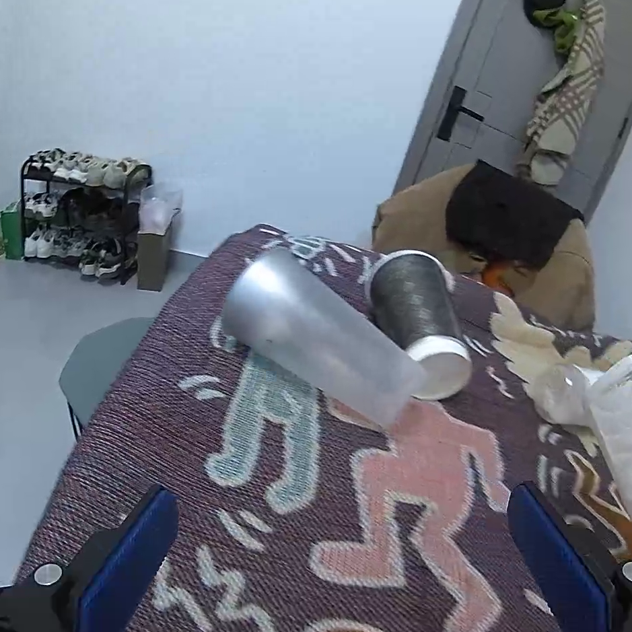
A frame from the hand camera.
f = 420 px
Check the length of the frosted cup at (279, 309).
153 mm.

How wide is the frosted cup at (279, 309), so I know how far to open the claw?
68 mm.

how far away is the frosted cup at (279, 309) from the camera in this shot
296 mm.

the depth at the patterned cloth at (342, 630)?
190 mm.

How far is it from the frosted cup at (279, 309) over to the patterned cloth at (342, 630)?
217 mm.

